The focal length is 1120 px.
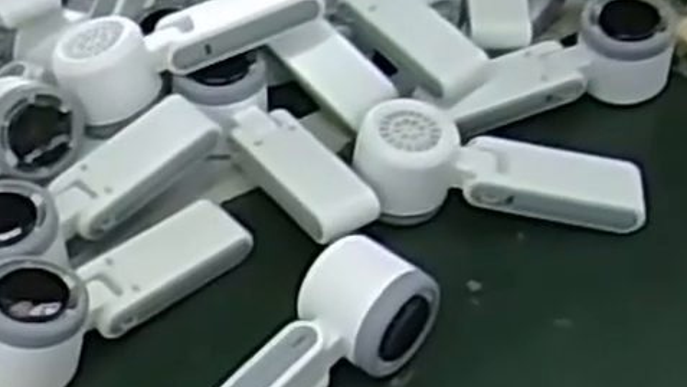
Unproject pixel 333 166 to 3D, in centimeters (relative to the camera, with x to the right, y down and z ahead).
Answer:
(-0.6, -1.6, 64.7)

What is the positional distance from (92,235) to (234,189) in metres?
0.105

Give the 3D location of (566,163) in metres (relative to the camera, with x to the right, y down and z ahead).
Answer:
(0.129, -0.018, 0.661)

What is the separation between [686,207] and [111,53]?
13.56 inches

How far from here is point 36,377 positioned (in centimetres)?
56.7

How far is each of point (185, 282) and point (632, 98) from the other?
12.26 inches

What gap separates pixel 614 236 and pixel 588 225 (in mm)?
16

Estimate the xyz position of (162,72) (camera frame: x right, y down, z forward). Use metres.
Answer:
(-0.111, -0.074, 0.681)

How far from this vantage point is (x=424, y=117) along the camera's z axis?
654 millimetres

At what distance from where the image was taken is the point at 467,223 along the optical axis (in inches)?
26.10

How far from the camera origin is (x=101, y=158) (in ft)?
2.102

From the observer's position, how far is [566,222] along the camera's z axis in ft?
2.162

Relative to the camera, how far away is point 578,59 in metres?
0.714

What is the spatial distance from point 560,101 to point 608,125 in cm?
3.3

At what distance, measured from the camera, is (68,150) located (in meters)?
0.665

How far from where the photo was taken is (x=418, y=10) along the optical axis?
28.33 inches

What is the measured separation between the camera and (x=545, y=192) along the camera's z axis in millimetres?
651
